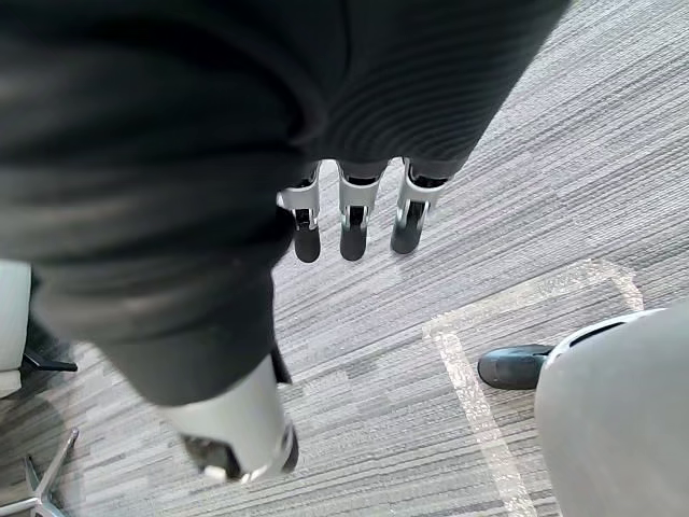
(1) Need to know the nearer one: pixel (522, 430) or pixel (657, 455).
Solution: Pixel (657, 455).
(2) Between pixel (479, 183) and pixel (657, 455), how far is it?
Solution: 19.9 inches.
(3) depth of pixel (339, 127)
Solution: 2.6 inches.
